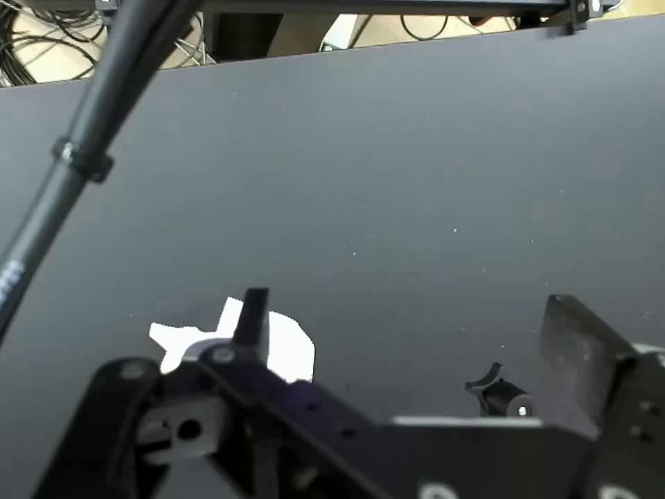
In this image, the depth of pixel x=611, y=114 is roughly 62.9 cm.
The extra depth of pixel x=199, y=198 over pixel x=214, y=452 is 39.6 cm.
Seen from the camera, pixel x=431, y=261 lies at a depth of 58.2 cm.
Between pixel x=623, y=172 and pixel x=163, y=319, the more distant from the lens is pixel x=623, y=172.
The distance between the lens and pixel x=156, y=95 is 49.3 cm.
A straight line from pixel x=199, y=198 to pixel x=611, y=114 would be 49.8 cm long.
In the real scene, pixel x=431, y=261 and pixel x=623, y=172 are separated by 27.4 cm, point to point.
